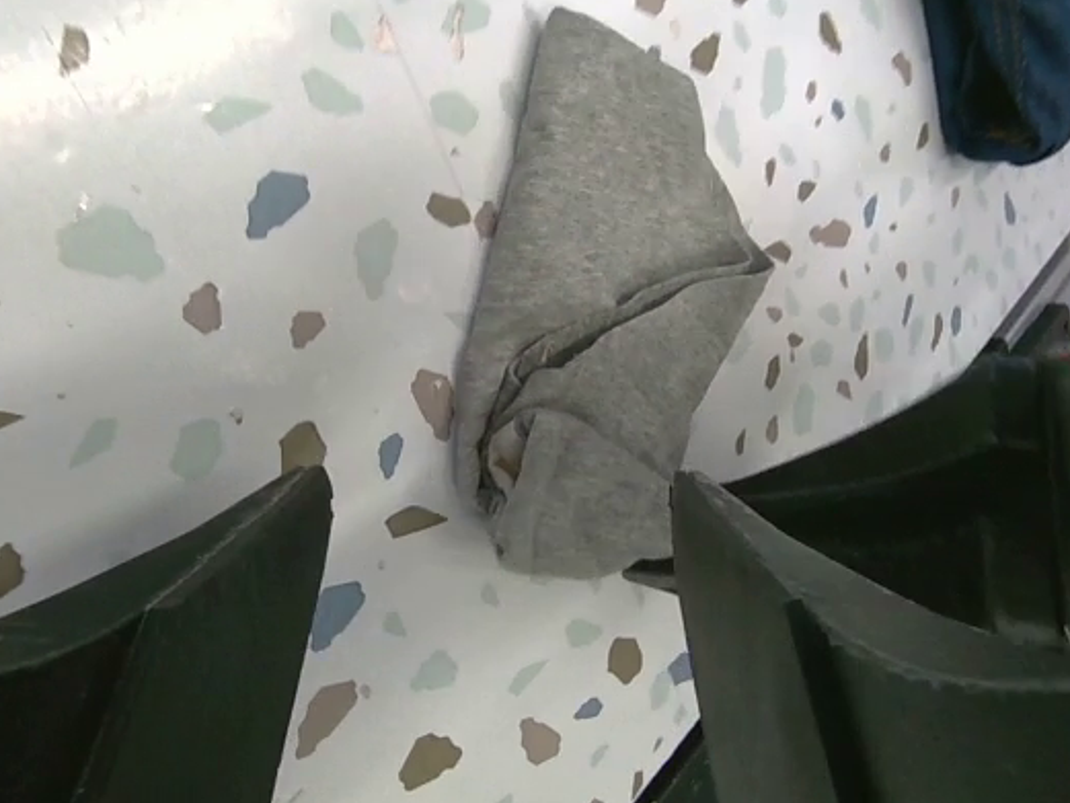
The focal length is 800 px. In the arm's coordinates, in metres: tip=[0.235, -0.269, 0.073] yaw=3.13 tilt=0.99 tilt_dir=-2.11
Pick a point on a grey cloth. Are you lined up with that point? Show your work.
Grey cloth: pixel (623, 282)
Spot straight below the gripper: (343, 443)
Gap right in the picture ≈ 0.087 m
Gap up in the picture ≈ 0.044 m
Picture right, in the arm's axes = (cos(yaw), sin(yaw)) = (cos(3.13), sin(3.13)) = (-1.000, 0.012)
Picture up, in the arm's axes = (-sin(yaw), cos(yaw)) = (-0.012, -1.000)
Move = gap right × picture right + gap up × picture up = 0.087 × (-1.000, 0.012) + 0.044 × (-0.012, -1.000) = (-0.088, -0.043) m
Goal = tip + move = (0.235, -0.269) + (-0.088, -0.043) = (0.147, -0.312) m
Distance to move = √((-0.088)² + (-0.043)²) = 0.098 m
Lined up (within 0.02 m)? 0.098 ≥ 0.02, so no
